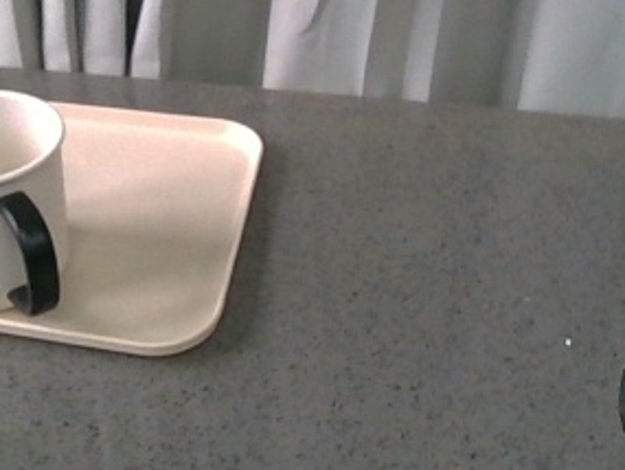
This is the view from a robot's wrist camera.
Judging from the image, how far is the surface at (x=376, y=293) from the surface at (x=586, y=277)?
roughly 11.9 cm
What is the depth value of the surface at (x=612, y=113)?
roughly 65.4 cm
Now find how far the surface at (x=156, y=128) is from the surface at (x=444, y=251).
roughly 21.8 cm
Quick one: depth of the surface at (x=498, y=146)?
roughly 62.2 cm
